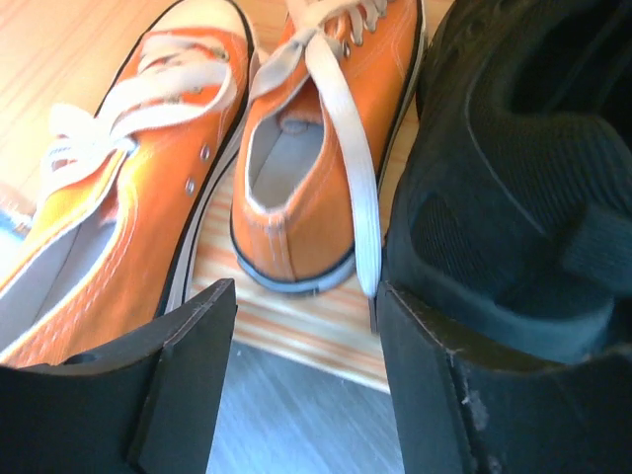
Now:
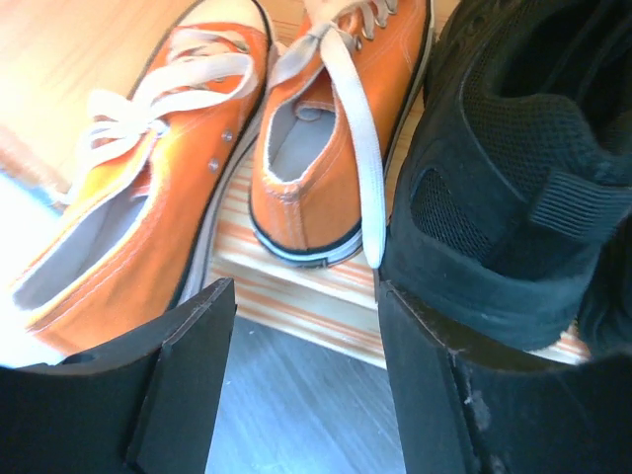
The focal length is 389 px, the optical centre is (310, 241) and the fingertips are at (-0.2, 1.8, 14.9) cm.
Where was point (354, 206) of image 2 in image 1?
[346, 230]
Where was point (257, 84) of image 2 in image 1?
[237, 95]
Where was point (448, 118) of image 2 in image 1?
[453, 137]
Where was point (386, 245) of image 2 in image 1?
[383, 271]
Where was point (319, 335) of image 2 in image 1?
[311, 356]
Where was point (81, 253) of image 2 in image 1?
[42, 287]
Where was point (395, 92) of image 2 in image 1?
[387, 101]
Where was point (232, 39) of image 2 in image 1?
[209, 46]
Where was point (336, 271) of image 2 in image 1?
[327, 298]
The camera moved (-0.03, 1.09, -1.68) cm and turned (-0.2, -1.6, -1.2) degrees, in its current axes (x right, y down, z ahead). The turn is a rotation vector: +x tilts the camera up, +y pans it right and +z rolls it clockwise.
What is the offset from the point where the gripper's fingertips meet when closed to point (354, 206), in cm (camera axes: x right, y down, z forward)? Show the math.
In image 1: (346, 230)
Lens distortion: small
Without the rotation = (346, 230) rotated by (0.2, 1.6, 1.2) degrees = (357, 229)
Parallax in y = 229 - 206 = 23 px
Pixels from centre = 229 - 241 = -12 px
Depth = (focal length * move down - pixels from centre * move ahead) / parallax = (389 * 1.09 - (-12) * (-1.68)) / 23 = (424.01 - 20.16) / 23 = 403.85 / 23 = 17.6 cm
Right of the camera = (x - centre x) * depth / focal length = (354 - 310) * 17.6 / 389 = 2.0 cm
Down from the camera = (y - centre y) * depth / focal length = (206 - 241) * 17.6 / 389 = -1.6 cm
From the fingertips = (right, down, depth) - fingertips = (2.0, -1.6, 17.6) - (-0.2, 1.8, 14.9) = (2.2, -3.4, 2.7) cm
Is that point where the fingertips would close? no
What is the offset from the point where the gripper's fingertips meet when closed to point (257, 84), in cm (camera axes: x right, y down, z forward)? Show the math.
In image 1: (237, 95)
Lens distortion: small
Without the rotation = (237, 95) rotated by (0.2, 1.6, 1.2) degrees = (251, 93)
Parallax in y = 93 - 84 = 9 px, too small to triangulate
Depth ~ 19.3 cm
Right of the camera = (x - centre x) * depth / focal length = (257 - 310) * 19.3 / 389 = -2.6 cm
Down from the camera = (y - centre y) * depth / focal length = (84 - 241) * 19.3 / 389 = -7.8 cm
From the fingertips = (right, down, depth) - fingertips = (-2.6, -7.8, 19.3) - (-0.2, 1.8, 14.9) = (-2.4, -9.6, 4.4) cm
Is that point where the fingertips would close? no
